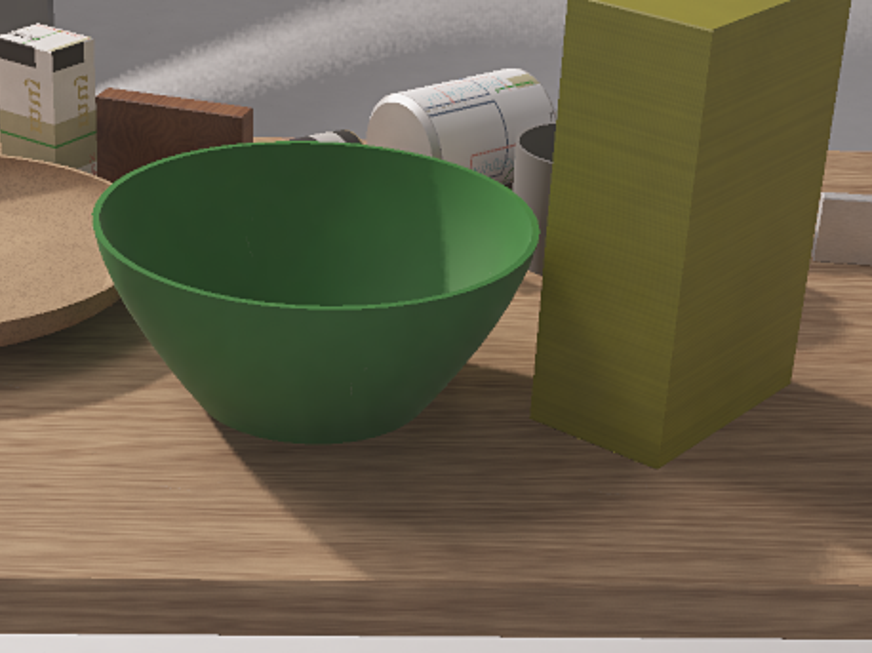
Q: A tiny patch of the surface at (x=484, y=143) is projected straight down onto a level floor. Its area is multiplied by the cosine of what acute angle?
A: About 76 degrees
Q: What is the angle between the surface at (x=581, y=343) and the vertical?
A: About 0 degrees
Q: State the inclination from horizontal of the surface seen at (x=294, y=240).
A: About 61 degrees
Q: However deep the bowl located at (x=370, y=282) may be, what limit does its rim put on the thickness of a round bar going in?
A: About 21.9cm
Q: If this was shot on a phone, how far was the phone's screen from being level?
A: About 65 degrees
